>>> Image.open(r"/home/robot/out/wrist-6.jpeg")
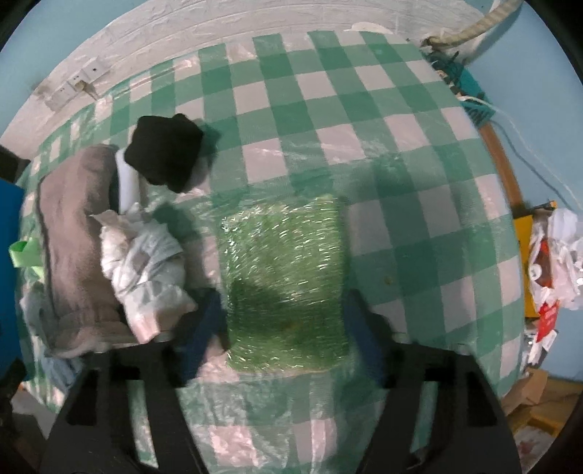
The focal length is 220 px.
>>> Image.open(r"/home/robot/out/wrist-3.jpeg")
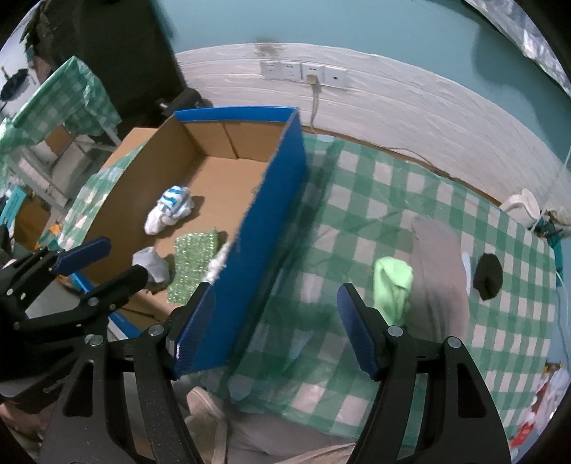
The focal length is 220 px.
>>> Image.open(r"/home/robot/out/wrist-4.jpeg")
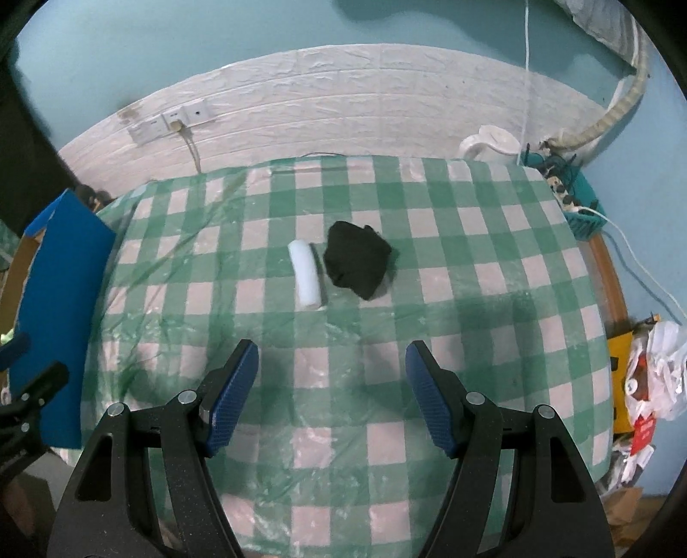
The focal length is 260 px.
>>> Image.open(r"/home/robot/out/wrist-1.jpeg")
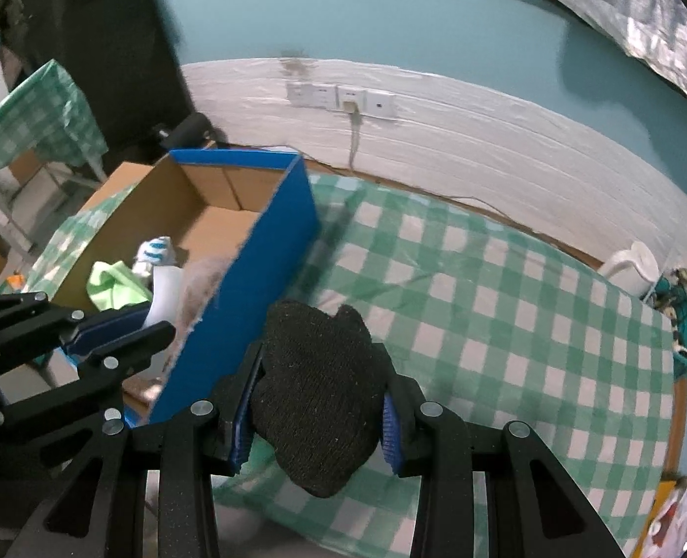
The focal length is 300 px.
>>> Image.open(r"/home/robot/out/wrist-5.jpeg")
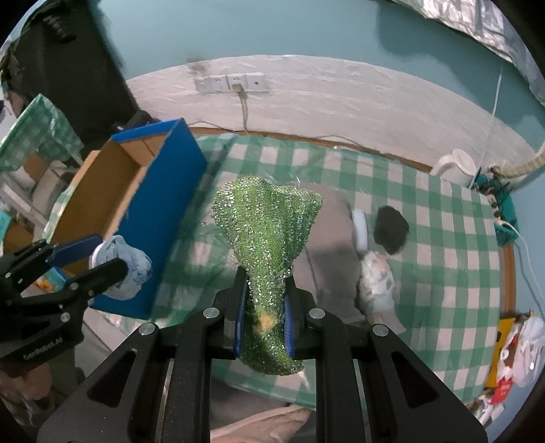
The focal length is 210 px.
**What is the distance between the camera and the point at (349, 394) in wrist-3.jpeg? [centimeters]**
19.2

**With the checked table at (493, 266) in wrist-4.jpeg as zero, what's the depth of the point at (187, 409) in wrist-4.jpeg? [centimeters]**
-16.7

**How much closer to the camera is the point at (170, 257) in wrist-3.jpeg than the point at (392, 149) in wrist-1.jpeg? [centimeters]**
52.8

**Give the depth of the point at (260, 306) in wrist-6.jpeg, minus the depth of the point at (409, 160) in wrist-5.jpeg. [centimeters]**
-58.7

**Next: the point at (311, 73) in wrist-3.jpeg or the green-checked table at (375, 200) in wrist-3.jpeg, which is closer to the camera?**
green-checked table at (375, 200) in wrist-3.jpeg

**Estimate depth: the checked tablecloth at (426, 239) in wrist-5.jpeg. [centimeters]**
27.2

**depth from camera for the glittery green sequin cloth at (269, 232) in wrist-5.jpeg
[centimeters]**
10.3

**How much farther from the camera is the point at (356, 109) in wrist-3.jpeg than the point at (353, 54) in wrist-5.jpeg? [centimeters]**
21.3

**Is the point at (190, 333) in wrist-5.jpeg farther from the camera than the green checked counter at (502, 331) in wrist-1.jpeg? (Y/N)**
N

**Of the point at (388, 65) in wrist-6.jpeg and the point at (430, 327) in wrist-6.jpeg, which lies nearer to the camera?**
point at (430, 327) in wrist-6.jpeg

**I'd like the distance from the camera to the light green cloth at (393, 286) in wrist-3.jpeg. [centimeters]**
21.7

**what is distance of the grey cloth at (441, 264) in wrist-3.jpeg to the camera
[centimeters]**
21.6

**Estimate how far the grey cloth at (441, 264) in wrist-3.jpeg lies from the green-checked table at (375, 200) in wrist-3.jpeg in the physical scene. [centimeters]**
13.3

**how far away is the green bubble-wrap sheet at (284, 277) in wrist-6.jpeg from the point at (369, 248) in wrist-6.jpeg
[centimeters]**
5.8

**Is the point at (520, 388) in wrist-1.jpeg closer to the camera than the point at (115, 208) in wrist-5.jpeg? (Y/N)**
Y

